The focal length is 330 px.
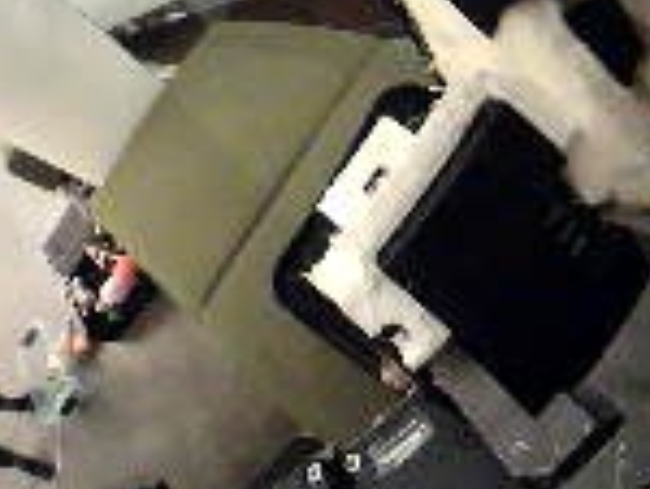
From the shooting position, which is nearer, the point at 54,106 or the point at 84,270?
the point at 54,106

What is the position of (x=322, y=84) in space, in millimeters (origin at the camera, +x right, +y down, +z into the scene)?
(11, -360, 721)

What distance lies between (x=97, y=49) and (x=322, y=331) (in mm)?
1187

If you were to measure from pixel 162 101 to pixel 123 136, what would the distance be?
0.386 m

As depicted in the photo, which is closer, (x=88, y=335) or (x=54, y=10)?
(x=54, y=10)

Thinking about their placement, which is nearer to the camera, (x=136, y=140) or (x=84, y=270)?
(x=136, y=140)

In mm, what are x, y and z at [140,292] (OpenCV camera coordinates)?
(-772, 197, 1233)

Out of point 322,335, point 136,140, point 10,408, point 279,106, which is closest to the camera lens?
point 322,335

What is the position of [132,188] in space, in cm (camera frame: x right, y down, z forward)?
(-53.4, -17.5, 82.1)

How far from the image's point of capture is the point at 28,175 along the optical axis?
4.958 feet

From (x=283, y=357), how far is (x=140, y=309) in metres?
1.013

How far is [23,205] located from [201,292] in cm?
287.0

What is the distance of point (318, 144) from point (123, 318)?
41.00 inches

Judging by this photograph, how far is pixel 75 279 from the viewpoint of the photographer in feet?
4.005

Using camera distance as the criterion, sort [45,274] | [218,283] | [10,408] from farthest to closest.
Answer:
[45,274]
[10,408]
[218,283]

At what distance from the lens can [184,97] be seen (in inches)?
33.98

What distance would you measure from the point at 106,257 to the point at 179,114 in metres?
0.756

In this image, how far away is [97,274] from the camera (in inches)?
48.94

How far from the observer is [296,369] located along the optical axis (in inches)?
21.60

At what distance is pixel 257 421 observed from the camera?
1001 mm

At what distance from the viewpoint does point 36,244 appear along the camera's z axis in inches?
73.59

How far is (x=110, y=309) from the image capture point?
111.3cm

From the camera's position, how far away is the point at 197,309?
2.115ft
